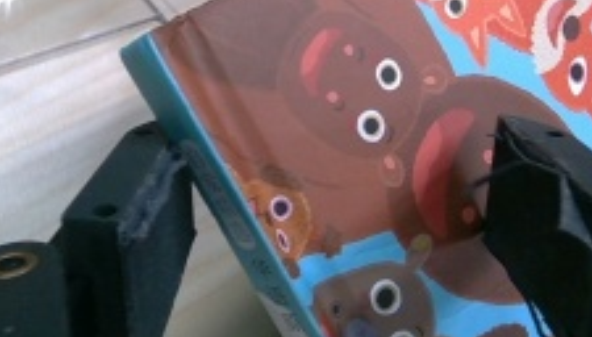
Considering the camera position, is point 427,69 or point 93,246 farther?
point 427,69

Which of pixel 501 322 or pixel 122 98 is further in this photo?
pixel 122 98

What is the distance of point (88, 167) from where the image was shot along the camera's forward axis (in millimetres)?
182

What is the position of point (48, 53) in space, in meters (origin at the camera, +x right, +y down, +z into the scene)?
(-0.086, -0.040, 0.196)

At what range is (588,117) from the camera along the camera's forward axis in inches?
4.42

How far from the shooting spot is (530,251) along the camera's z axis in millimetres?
86

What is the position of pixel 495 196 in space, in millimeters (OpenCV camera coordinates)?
(33, 4, 94)

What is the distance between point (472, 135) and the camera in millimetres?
100

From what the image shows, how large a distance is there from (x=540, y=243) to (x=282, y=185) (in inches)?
1.59

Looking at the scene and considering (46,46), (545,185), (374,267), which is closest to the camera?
(545,185)

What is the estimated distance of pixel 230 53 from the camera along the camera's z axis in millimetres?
87

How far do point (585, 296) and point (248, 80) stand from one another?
0.055 metres

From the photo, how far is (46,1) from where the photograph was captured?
0.206 metres

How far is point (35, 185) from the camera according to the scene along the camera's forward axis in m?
0.171

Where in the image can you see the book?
[551,117]

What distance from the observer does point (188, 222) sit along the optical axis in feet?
0.315

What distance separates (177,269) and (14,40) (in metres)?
0.140
